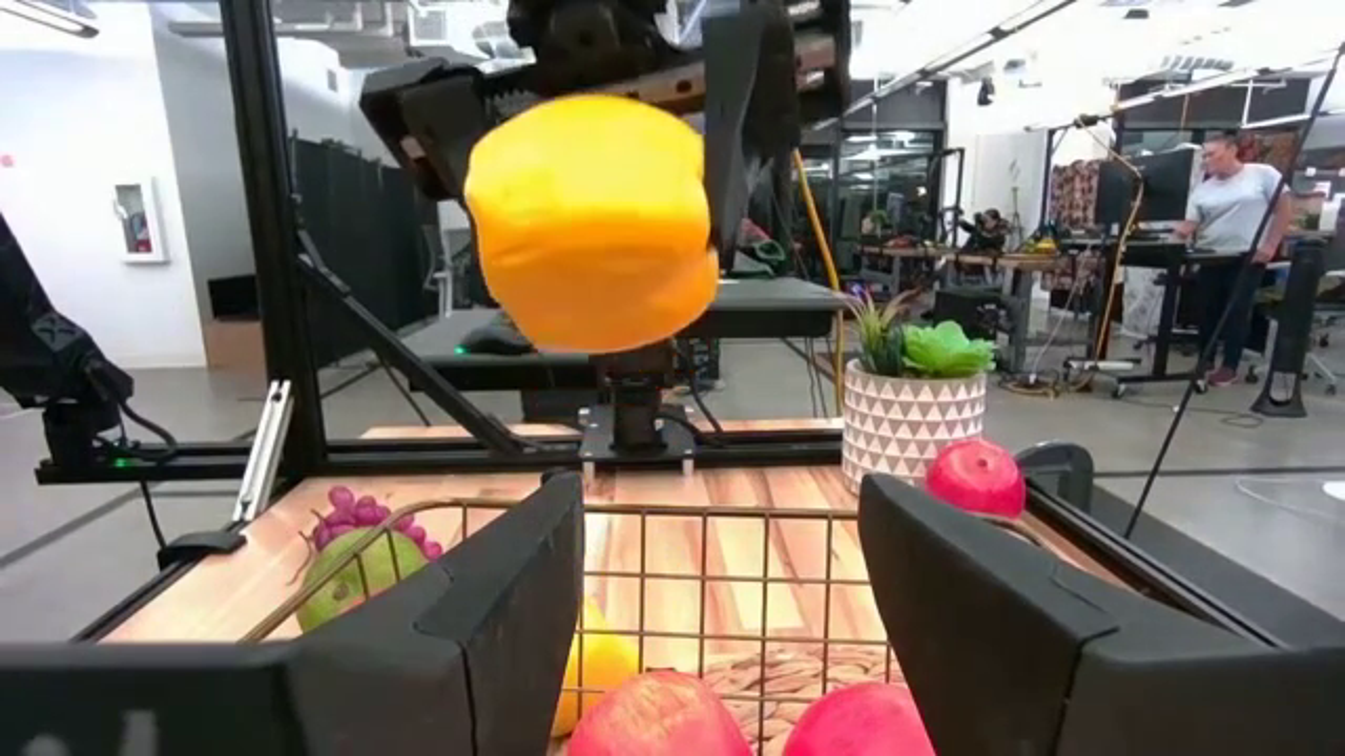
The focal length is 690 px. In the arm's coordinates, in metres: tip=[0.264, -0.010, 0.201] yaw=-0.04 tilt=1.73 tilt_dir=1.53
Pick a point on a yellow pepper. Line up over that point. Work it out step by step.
Yellow pepper: pixel (593, 221)
Going straight down, the gripper lands: below the image
Error right in the image ≈ -0.031 m
Error up in the image ≈ 0.086 m
Image right, in the arm's axes = (cos(yaw), sin(yaw)) = (cos(-0.04), sin(-0.04)) = (0.999, -0.040)
Image up, in the arm's axes = (-sin(yaw), cos(yaw)) = (0.040, 0.999)
Move = error right × image right + error up × image up = -0.031 × (0.999, -0.040) + 0.086 × (0.040, 0.999) = (-0.028, 0.087) m
Goal = tip + move = (0.264, -0.010) + (-0.028, 0.087) = (0.236, 0.077) m
Distance to move = √((-0.028)² + 0.087²) = 0.091 m
Lined up already (within 0.02 m)? 0.091 ≥ 0.02, so no
